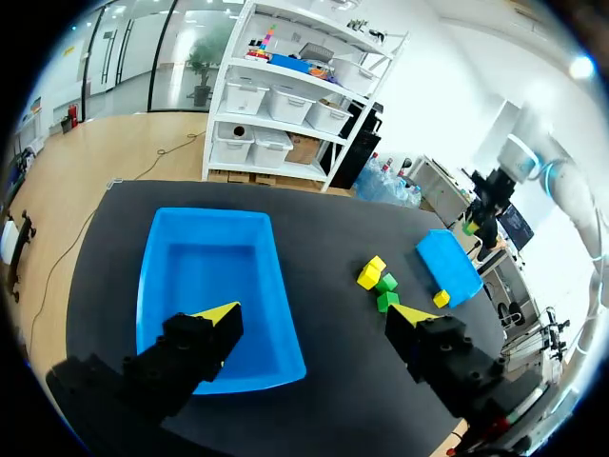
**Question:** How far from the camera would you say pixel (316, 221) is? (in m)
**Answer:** 0.439

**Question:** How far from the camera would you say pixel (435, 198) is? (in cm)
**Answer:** 269.0

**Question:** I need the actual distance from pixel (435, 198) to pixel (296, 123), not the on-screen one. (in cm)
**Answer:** 246.0

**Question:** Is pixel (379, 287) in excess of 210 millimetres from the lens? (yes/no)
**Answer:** Yes.

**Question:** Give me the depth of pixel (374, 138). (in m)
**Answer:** 1.704

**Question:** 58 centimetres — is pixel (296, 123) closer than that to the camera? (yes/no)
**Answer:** No.

